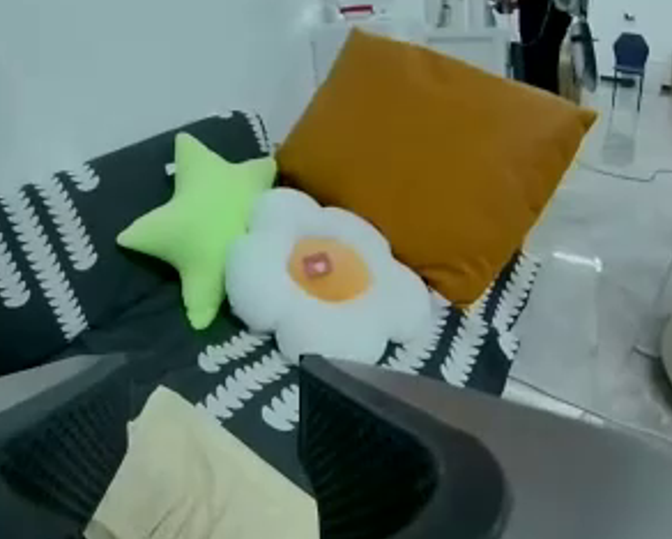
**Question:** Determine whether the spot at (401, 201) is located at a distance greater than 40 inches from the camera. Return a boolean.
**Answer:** False

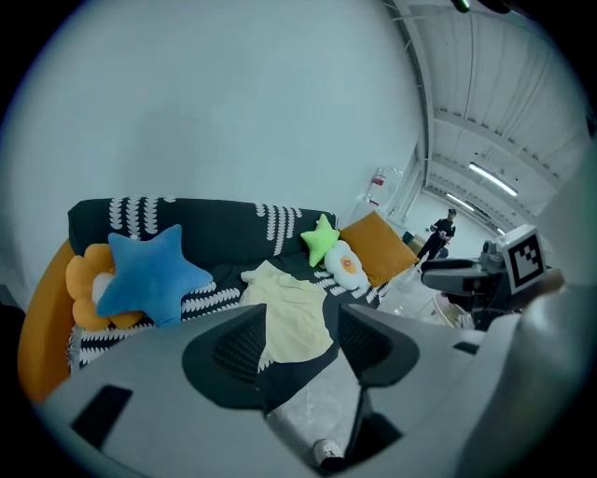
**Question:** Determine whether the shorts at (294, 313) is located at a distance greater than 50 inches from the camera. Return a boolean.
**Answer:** False

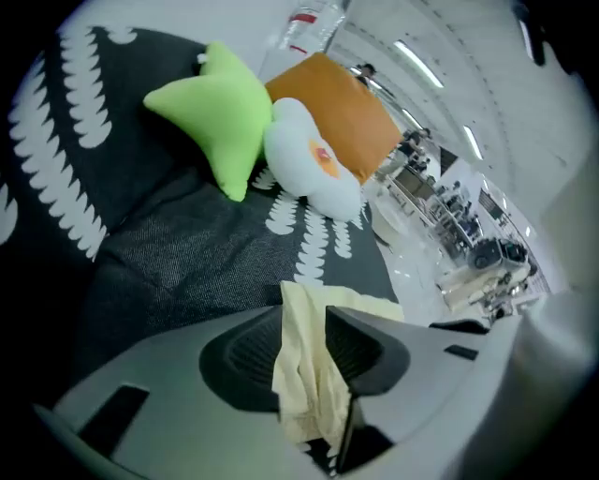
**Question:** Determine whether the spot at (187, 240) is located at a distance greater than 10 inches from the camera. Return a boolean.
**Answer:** False

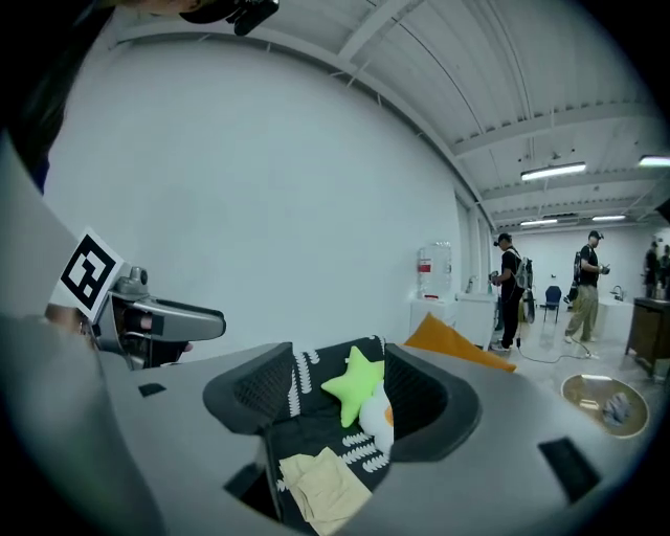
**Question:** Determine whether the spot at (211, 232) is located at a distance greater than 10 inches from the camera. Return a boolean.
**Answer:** True

